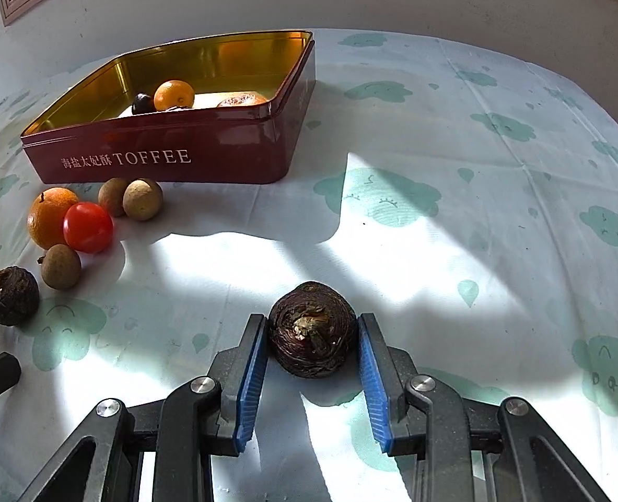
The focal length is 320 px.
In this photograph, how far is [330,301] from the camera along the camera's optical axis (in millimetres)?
116

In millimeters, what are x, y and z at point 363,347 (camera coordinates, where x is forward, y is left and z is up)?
(103, -18, -32)

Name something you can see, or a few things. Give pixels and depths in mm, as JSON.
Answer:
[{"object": "dark wrinkled round fruit", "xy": [312, 329], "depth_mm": 108}]

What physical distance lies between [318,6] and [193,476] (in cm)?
64.9

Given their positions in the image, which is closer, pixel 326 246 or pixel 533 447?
pixel 533 447

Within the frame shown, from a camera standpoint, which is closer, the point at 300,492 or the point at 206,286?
the point at 300,492

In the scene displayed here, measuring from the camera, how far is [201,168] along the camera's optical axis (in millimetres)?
183

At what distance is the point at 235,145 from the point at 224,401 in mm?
137

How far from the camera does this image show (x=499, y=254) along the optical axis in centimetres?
14.9

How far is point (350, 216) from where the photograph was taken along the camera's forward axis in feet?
0.554

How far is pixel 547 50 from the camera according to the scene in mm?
420

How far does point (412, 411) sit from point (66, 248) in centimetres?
17.6

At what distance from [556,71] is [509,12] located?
0.560 feet

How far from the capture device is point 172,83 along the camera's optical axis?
22.7 cm

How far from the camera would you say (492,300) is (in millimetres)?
133

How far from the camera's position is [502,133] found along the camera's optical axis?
22.4 cm

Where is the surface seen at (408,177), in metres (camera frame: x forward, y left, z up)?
(0.187, -0.061, 0.045)

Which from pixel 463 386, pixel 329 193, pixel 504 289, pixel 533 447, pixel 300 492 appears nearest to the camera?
pixel 533 447
